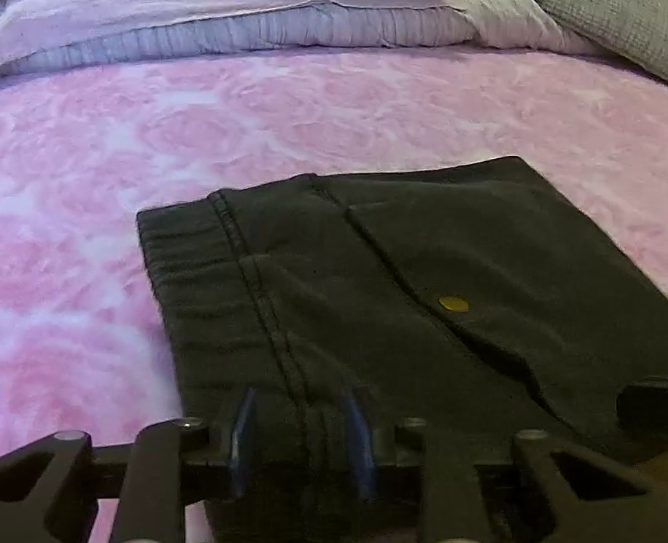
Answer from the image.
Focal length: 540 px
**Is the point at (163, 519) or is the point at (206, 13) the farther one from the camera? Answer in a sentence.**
The point at (206, 13) lies farther out.

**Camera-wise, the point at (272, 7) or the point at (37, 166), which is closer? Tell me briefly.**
The point at (37, 166), by the look of it.

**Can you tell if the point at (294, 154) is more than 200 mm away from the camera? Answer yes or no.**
yes

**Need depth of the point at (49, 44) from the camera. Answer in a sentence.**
That's 643 mm.

